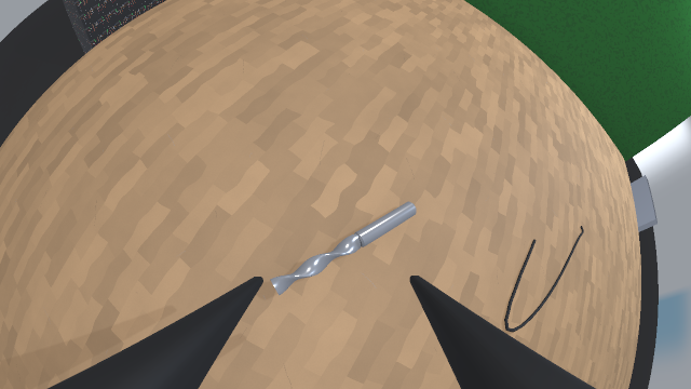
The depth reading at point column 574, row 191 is 26.9 centimetres.
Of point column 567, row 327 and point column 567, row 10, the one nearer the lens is point column 567, row 327.
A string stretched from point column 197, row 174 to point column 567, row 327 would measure 36.9 centimetres.
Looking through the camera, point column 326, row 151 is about 18.8 centimetres away.
